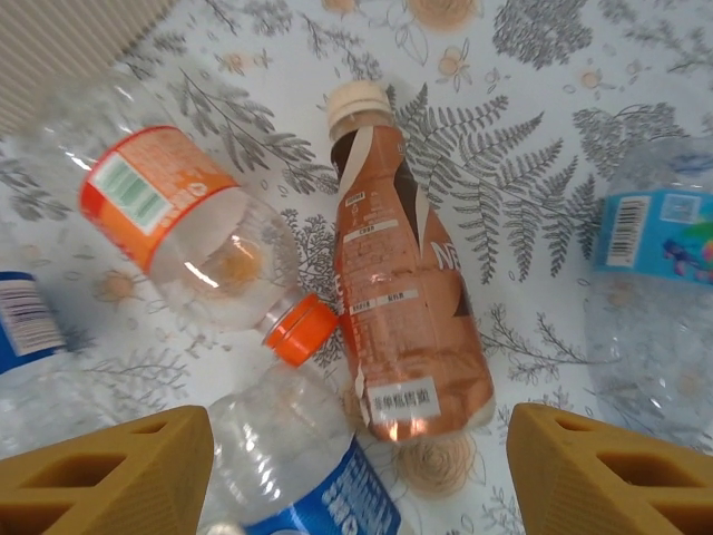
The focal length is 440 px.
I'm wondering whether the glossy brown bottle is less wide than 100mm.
Yes.
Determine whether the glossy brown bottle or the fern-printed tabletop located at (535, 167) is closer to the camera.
The glossy brown bottle.
